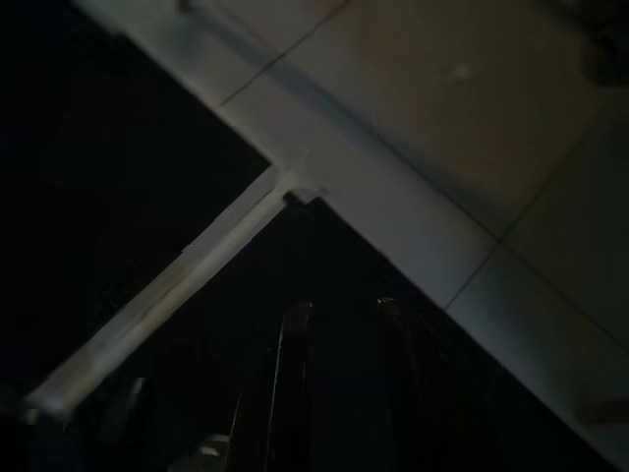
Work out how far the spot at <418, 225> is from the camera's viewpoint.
about 66.3 cm
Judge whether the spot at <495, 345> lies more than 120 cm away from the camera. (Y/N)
N
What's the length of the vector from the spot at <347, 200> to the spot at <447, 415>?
about 59.1 cm
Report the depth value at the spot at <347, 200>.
about 65.2 cm
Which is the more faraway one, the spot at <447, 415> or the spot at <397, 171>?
the spot at <397, 171>
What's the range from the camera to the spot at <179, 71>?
about 68.2 cm
